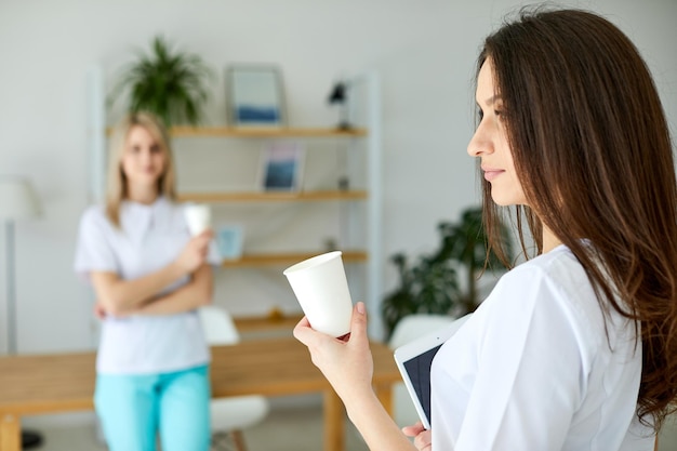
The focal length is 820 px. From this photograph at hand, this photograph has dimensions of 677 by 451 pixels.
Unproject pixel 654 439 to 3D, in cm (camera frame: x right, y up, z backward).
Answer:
(44, -30, -114)

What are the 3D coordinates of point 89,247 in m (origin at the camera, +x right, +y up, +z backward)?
(-0.81, -0.07, -2.67)

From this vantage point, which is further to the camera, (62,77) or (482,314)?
(62,77)

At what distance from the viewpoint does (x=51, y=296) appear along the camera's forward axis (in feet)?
16.2

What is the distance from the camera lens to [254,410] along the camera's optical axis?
3555 mm

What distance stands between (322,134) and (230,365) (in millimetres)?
2226

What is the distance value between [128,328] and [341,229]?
289 cm

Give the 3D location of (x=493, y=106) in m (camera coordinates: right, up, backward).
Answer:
(0.20, 0.15, -1.05)

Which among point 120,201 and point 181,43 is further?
point 181,43

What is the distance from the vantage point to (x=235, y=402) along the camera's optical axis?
11.7ft

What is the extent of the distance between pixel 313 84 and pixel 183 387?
9.99 ft

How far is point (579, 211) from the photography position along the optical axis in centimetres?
96

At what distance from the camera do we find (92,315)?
15.9ft

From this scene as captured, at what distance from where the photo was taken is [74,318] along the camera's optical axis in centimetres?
498

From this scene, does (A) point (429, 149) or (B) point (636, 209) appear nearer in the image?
(B) point (636, 209)

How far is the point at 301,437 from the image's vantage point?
4.77 meters

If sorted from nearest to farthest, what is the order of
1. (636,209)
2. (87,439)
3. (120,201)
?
(636,209)
(120,201)
(87,439)

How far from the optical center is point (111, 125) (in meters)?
4.89

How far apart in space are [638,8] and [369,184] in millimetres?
2494

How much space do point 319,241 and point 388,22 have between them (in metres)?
1.51

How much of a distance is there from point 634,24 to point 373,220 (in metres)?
2.49

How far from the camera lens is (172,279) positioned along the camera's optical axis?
2.63 meters

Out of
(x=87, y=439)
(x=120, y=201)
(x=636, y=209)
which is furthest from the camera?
(x=87, y=439)
